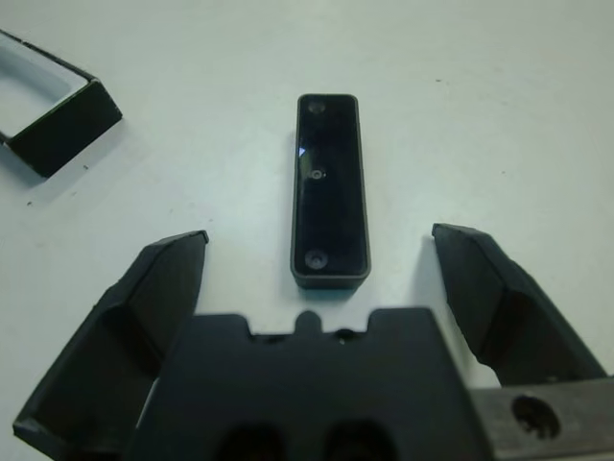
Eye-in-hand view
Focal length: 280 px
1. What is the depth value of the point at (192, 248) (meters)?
Approximately 0.104 m.
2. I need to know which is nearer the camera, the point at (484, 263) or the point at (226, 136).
The point at (484, 263).
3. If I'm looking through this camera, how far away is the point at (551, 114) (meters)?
Approximately 0.149 m.
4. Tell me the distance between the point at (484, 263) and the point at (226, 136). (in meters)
Approximately 0.125 m.
